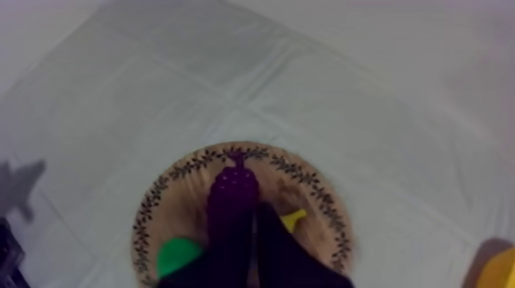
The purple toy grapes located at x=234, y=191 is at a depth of 37.1 cm.
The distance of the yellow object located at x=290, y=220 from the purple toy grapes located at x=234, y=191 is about 8.3 cm.
